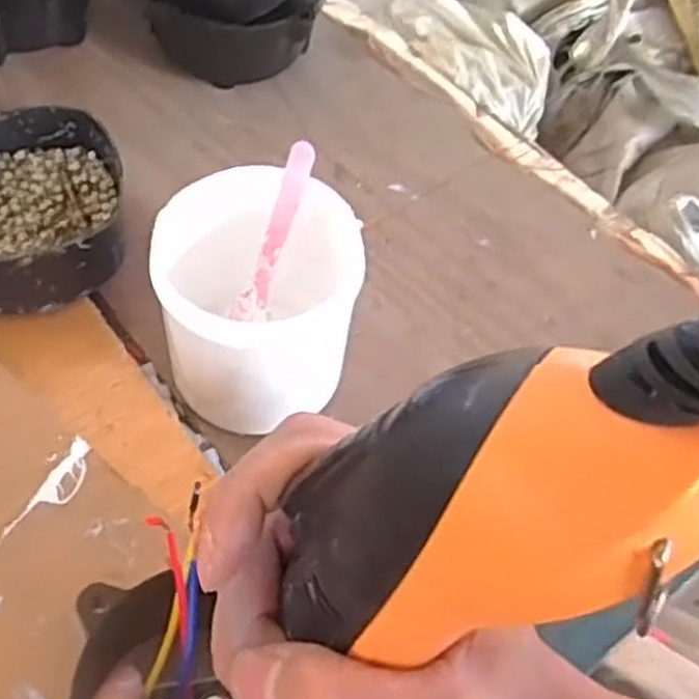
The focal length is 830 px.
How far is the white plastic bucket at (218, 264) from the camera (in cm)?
40.4
